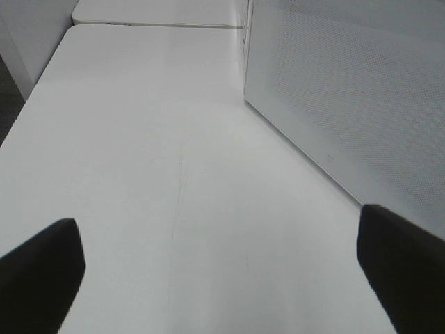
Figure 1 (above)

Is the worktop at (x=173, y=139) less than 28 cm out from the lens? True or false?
False
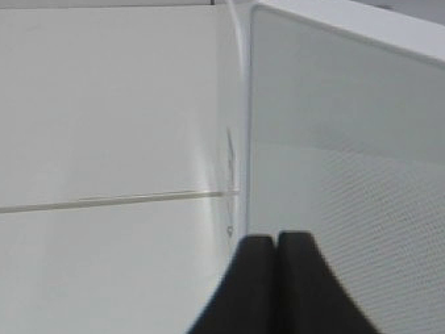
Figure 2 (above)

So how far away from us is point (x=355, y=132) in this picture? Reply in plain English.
Roughly 25.8 cm from the viewpoint.
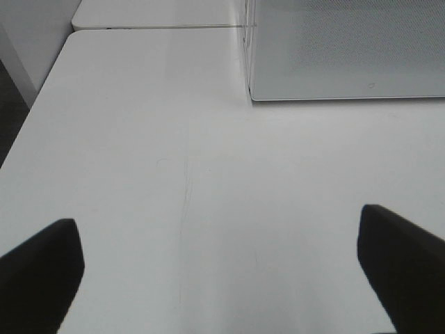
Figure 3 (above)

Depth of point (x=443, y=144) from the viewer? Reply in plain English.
The depth is 47.7 cm.
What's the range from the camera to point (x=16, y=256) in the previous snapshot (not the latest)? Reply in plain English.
The camera is 53.8 cm from point (x=16, y=256) in the previous snapshot (not the latest).
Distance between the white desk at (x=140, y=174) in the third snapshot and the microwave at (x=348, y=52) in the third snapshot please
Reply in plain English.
That's roughly 32.2 cm.
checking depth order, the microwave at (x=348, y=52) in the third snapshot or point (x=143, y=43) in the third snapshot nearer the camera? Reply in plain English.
I'd say the microwave at (x=348, y=52) in the third snapshot.
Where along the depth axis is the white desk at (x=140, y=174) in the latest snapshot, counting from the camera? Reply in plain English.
Approximately 44.9 cm.
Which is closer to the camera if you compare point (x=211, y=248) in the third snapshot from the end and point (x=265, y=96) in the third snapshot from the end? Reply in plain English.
Point (x=211, y=248) in the third snapshot from the end is the nearer one.
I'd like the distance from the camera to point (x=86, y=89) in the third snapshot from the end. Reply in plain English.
About 56.5 cm from the camera.
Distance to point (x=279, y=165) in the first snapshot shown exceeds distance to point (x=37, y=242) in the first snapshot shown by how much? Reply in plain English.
Roughly 37.0 cm farther from the camera.
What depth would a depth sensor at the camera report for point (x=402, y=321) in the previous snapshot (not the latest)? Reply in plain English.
Estimated at 27.9 cm.
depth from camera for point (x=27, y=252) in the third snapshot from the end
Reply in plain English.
Around 9.3 cm.
